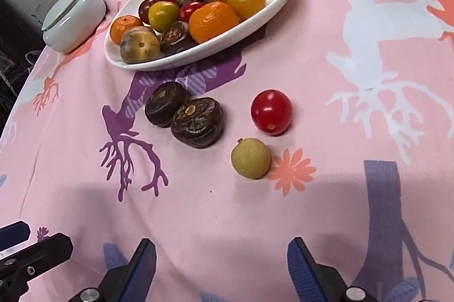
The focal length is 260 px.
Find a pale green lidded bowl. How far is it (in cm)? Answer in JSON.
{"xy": [72, 13], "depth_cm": 34.0}
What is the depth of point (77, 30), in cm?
36.5
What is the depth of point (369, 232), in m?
0.142
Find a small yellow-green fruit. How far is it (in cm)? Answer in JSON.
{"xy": [250, 158], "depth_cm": 16.7}
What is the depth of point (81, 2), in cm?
34.5
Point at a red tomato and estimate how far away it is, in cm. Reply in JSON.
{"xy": [271, 111], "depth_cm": 17.2}
